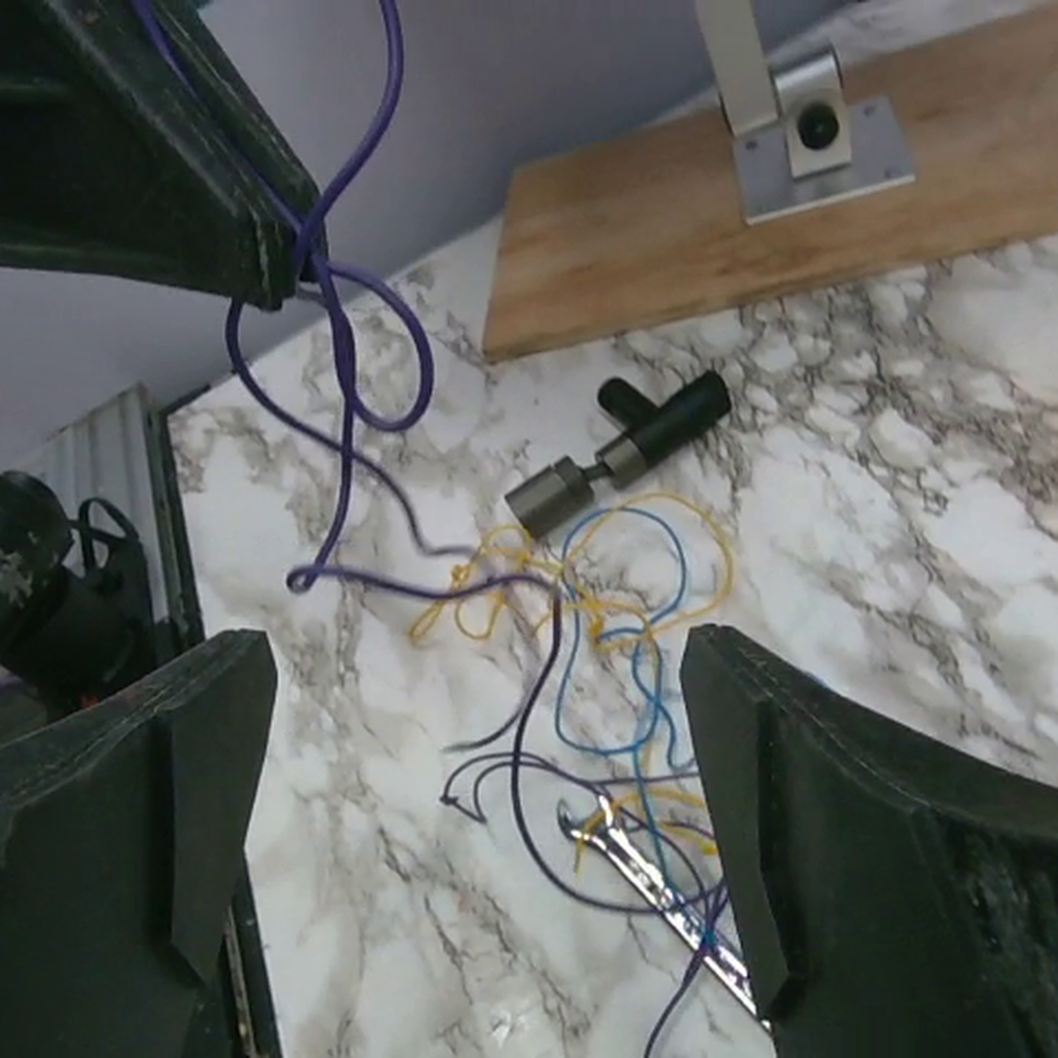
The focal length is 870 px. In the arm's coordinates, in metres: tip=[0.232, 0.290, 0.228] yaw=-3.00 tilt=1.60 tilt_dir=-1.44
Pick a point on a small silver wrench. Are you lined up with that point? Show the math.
Small silver wrench: pixel (605, 838)
Where the gripper would land if lowered vertically: (705, 973)
Offset right in the image ≈ -0.033 m
Offset up in the image ≈ 0.053 m
Image right, in the arm's axes = (cos(yaw), sin(yaw)) = (cos(-3.00), sin(-3.00)) = (-0.990, -0.141)
Image up, in the arm's axes = (-sin(yaw), cos(yaw)) = (0.141, -0.990)
Move = offset right * image right + offset up * image up = -0.033 * (-0.990, -0.141) + 0.053 * (0.141, -0.990) = (0.040, -0.048) m
Target = tip + move = (0.232, 0.290) + (0.040, -0.048) = (0.272, 0.242) m
Distance to move = sqrt(0.040^2 + (-0.048)^2) = 0.062 m
Lined up (within 0.02 m)? 0.062 >= 0.02, so no
